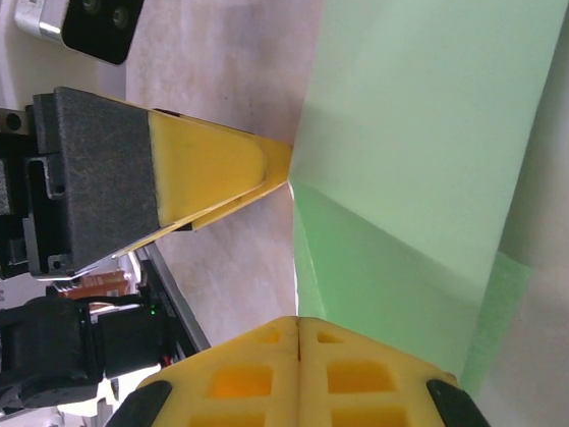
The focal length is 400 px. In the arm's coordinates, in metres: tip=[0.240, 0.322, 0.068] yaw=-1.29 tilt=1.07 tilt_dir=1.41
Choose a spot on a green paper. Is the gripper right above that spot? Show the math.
Green paper: at (438, 40)
Where the gripper would land: (447, 296)
Offset right in the image: about -0.005 m
Offset up in the image: about 0.077 m
Image right, in the arm's axes = (cos(yaw), sin(yaw)) = (cos(-1.29), sin(-1.29)) = (0.277, -0.961)
Image up, in the arm's axes = (-sin(yaw), cos(yaw)) = (0.961, 0.277)
Move = offset right * image right + offset up * image up = -0.005 * (0.277, -0.961) + 0.077 * (0.961, 0.277) = (0.073, 0.026) m
Goal = tip + move = (0.240, 0.322) + (0.073, 0.026) = (0.313, 0.348) m
Length of the move = sqrt(0.073^2 + 0.026^2) = 0.077 m
Lined up (within 0.02 m)? 0.077 >= 0.02, so no
